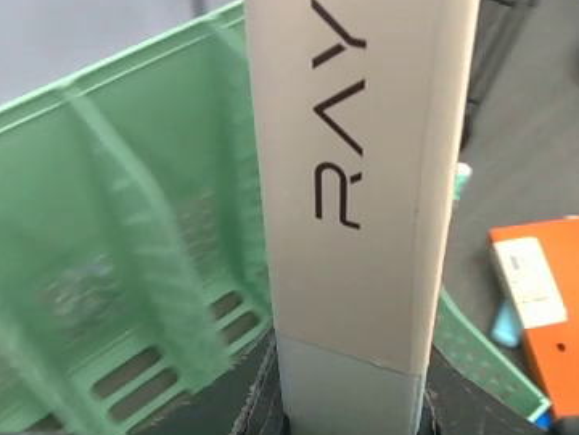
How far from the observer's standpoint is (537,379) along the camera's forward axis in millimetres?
481

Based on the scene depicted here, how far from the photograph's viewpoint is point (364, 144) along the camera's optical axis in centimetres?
7.1

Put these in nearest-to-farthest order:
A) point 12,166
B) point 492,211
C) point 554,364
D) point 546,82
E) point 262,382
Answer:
point 262,382 < point 12,166 < point 554,364 < point 492,211 < point 546,82

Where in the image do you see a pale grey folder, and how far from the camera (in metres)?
(357, 107), 0.069 metres

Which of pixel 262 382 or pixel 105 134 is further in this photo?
pixel 105 134

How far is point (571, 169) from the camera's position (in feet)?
2.088

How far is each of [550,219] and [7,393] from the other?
49.2cm

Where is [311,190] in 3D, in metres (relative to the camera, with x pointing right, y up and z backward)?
(0.003, 0.003, -0.076)

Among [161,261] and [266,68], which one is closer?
[266,68]

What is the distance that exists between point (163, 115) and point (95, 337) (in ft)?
0.689

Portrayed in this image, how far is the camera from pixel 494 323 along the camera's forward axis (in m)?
0.535

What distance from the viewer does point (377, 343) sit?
0.086m

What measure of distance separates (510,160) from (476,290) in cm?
16.4

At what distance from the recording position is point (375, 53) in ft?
0.217

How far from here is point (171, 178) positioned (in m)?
0.402

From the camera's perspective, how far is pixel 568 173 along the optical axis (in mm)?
633

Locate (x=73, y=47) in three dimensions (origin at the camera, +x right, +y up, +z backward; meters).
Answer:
(-0.202, 0.159, -0.629)

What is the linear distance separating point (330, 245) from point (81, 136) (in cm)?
27.0
